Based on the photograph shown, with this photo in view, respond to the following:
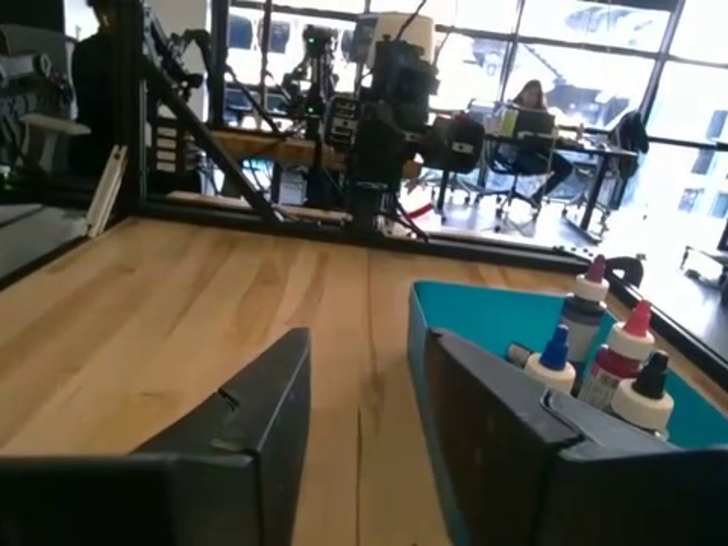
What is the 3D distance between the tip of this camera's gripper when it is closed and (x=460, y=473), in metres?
0.031

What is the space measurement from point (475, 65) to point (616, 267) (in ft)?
11.497

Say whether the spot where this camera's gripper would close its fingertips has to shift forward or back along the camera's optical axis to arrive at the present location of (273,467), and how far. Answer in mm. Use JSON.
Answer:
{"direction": "back", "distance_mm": 44}

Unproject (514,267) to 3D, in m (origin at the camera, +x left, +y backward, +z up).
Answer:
(-0.232, -0.775, 0.008)

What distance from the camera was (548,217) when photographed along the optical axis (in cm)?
385.3

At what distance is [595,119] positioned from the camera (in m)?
3.880

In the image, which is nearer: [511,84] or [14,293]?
[14,293]

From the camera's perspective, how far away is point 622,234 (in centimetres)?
380.5

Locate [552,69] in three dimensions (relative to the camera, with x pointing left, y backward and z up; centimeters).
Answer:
(-143.3, -381.8, 155.4)

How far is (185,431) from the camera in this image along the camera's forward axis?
61mm

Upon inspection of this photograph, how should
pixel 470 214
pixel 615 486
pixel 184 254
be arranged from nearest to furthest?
pixel 615 486, pixel 184 254, pixel 470 214

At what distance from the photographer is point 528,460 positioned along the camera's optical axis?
6.4 centimetres

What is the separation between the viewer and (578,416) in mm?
67

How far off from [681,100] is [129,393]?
449.8cm

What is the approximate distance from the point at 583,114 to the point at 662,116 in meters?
0.573

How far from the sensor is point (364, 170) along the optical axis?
2.318 feet

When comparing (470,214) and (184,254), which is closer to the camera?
(184,254)

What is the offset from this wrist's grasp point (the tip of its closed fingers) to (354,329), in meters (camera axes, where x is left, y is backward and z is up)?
(0.014, -0.391, -0.039)

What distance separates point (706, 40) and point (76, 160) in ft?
14.509

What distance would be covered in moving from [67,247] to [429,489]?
520mm

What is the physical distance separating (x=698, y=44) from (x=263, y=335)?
446.4cm

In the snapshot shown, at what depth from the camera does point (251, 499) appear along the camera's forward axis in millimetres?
55

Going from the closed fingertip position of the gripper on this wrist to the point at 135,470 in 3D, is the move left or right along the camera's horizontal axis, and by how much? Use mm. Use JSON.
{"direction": "left", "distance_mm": 20}

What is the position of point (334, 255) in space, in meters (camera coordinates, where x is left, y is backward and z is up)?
(0.043, -0.708, 0.025)

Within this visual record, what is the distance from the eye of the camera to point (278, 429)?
0.223 feet

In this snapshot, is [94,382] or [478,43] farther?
[478,43]

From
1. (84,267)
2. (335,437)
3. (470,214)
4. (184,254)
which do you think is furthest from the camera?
(470,214)
